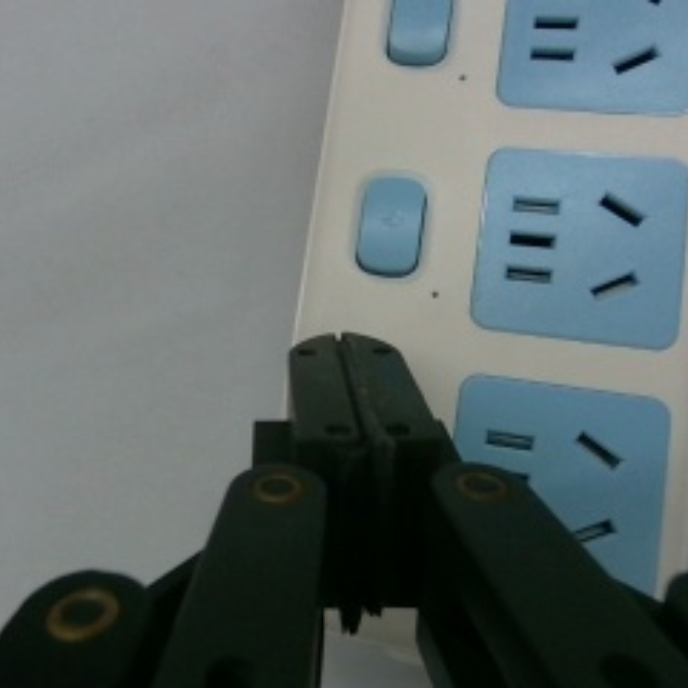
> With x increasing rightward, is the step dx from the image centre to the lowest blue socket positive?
Yes
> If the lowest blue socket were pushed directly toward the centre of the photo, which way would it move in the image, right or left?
Left
